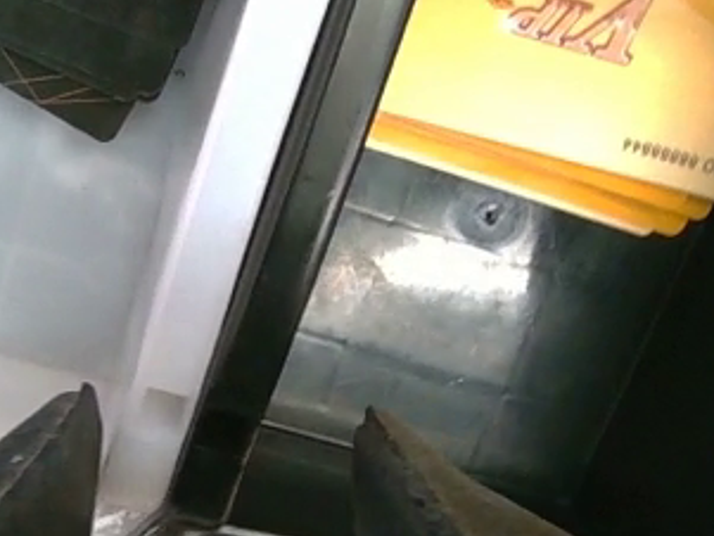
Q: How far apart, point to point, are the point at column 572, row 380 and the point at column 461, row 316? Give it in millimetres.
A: Around 33 mm, point to point.
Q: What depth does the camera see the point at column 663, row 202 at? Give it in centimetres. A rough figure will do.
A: I'd say 21 cm.
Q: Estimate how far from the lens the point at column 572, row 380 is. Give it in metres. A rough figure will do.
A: Approximately 0.23 m.
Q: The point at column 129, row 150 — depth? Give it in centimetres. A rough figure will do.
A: 20 cm or so.
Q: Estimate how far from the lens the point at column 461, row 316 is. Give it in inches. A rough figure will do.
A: Its depth is about 9 in.
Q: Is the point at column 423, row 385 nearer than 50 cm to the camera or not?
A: Yes
